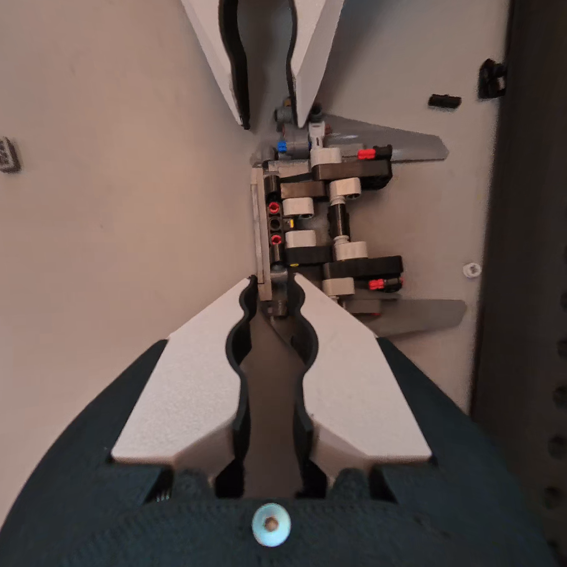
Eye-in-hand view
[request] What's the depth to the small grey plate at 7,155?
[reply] Roughly 15.9 cm from the viewpoint.
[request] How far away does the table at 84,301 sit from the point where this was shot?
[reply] Roughly 15.4 cm.
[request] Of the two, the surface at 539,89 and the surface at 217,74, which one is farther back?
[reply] The surface at 539,89 is the farther one.
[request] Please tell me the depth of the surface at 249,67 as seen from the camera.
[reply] Estimated at 18.0 cm.
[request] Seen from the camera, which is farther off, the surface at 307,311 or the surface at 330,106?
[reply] the surface at 330,106
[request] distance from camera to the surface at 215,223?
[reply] Looks like 16.5 cm.
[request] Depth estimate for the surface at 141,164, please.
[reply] Maybe 16.7 cm.
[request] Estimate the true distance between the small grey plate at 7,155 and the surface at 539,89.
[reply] Around 27.0 cm.
